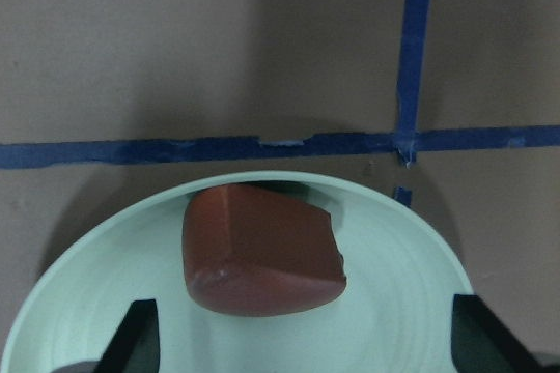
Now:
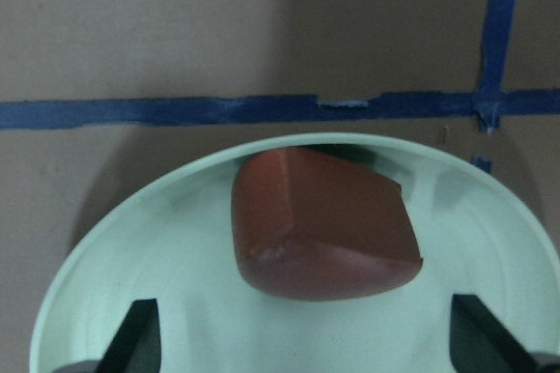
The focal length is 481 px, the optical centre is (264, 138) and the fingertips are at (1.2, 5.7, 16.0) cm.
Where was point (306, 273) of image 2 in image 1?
[244, 291]
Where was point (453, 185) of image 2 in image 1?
[377, 213]
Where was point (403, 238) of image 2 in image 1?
[330, 261]
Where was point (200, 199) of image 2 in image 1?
[156, 229]
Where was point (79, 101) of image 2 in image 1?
[48, 143]
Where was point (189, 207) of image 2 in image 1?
[146, 236]
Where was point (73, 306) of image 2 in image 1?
[40, 328]
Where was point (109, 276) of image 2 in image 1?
[74, 299]
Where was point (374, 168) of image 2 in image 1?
[308, 199]
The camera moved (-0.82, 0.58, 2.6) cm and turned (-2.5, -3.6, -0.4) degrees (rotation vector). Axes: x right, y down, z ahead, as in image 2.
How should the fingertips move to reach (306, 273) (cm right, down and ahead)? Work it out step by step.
Same point in image 1: (244, 291)
Lens distortion: small
Corrected for the turn = (244, 291) rotated by (2.5, 3.6, 0.4) degrees = (273, 268)
Shift in x = 273 - 306 = -33 px
Pixels from centre = 273 - 264 = 9 px
Depth = (focal length * move right - pixels from centre * move ahead) / shift = (481 * (-0.82) - 9 * 2.6) / (-33) = (-394.42 - 23.4) / (-33) = -417.82 / (-33) = 12.7 cm
Right of the camera = (x - centre x) * depth / focal length = (306 - 264) * 12.7 / 481 = 1.1 cm
Down from the camera = (y - centre y) * depth / focal length = (273 - 138) * 12.7 / 481 = 3.6 cm
Offset = (right, down, depth) - fingertips = (1.1, 3.6, 12.7) - (1.2, 5.7, 16.0) = (-0.1, -2.1, -3.3) cm
Would the fingertips close on that exact spot? no
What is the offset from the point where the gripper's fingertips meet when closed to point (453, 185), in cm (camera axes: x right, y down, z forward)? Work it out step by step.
Same point in image 1: (377, 213)
Lens distortion: small
Corrected for the turn = (377, 213) rotated by (2.5, 3.6, 0.4) degrees = (408, 194)
Shift in x = 408 - 453 = -45 px
Pixels from centre = 408 - 264 = 144 px
Depth = (focal length * move right - pixels from centre * move ahead) / shift = (481 * (-0.82) - 144 * 2.6) / (-45) = (-394.42 - 374.4) / (-45) = -768.82 / (-45) = 17.1 cm
Right of the camera = (x - centre x) * depth / focal length = (453 - 264) * 17.1 / 481 = 6.7 cm
Down from the camera = (y - centre y) * depth / focal length = (185 - 138) * 17.1 / 481 = 1.7 cm
Offset = (right, down, depth) - fingertips = (6.7, 1.7, 17.1) - (1.2, 5.7, 16.0) = (5.5, -4.0, 1.1) cm
Would the fingertips close on that exact spot? no
